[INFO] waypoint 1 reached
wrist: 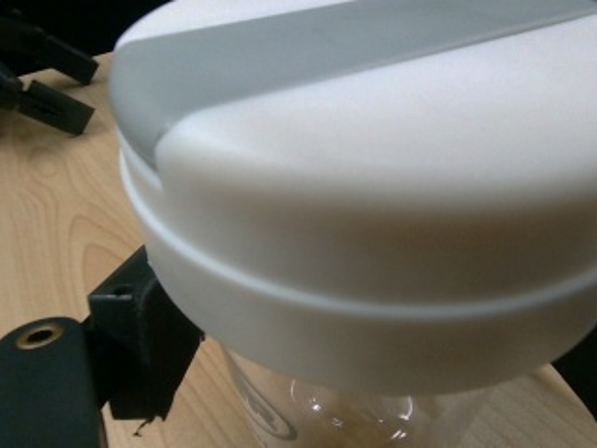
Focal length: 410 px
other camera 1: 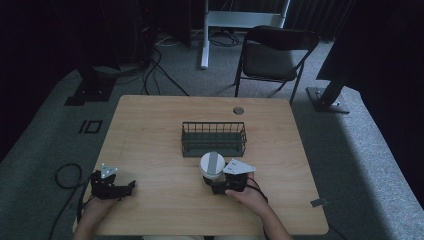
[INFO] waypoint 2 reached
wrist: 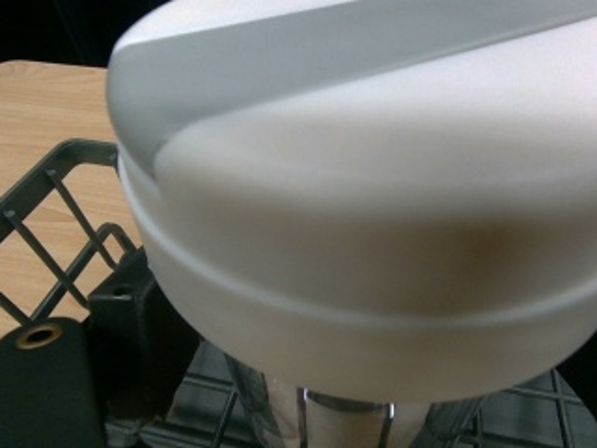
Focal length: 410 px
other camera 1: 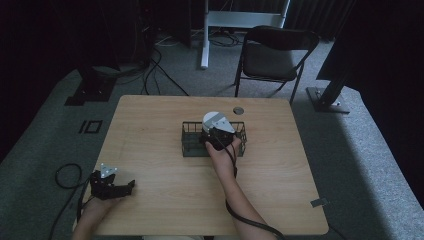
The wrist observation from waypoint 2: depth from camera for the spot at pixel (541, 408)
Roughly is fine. 150 mm
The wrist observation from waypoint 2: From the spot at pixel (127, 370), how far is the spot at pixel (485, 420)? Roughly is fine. 135 mm
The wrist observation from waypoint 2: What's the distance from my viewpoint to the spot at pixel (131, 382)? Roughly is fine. 73 mm
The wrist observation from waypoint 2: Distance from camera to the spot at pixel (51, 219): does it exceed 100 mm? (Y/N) Y
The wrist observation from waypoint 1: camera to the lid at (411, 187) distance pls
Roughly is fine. 39 mm
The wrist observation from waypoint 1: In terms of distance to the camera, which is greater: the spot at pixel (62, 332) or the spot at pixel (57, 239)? the spot at pixel (57, 239)
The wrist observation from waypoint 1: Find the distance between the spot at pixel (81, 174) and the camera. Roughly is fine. 266 mm
